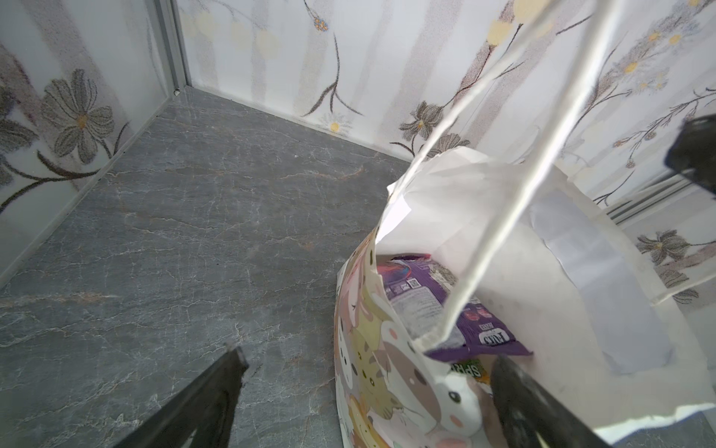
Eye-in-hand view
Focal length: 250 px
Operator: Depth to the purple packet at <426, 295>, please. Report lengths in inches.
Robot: 9.9
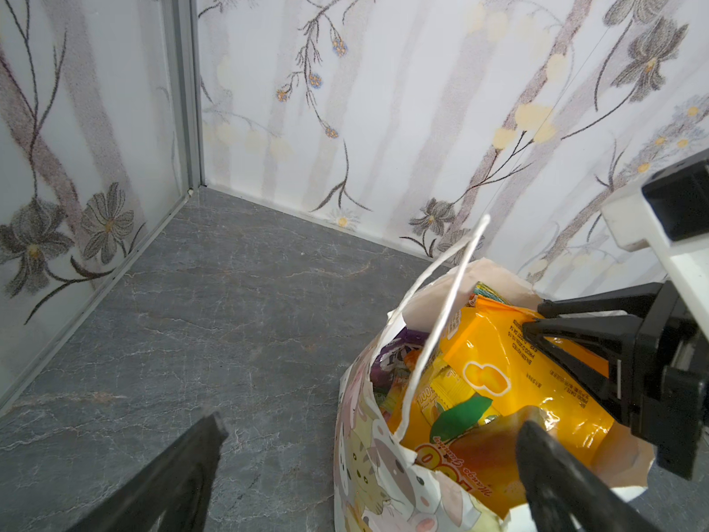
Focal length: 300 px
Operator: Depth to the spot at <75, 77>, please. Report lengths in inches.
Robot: 13.2
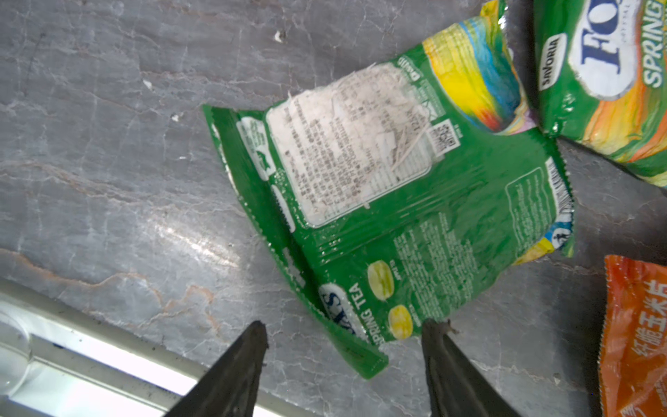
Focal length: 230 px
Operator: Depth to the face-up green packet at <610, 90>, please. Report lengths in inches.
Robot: 4.4
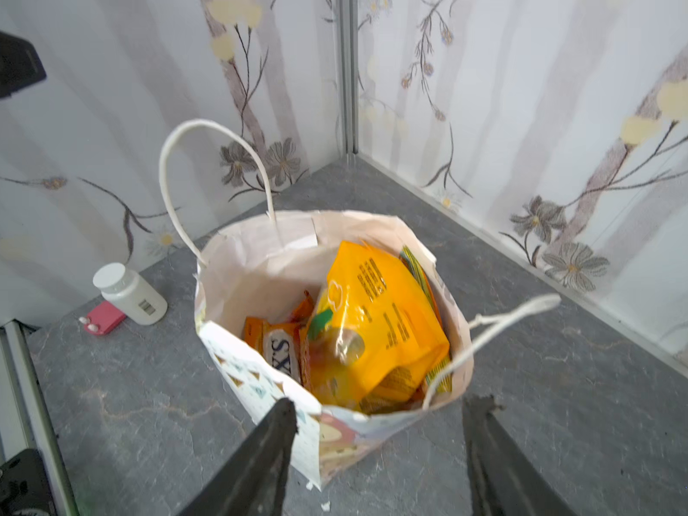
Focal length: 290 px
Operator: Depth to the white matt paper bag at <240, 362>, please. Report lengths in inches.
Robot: 8.6
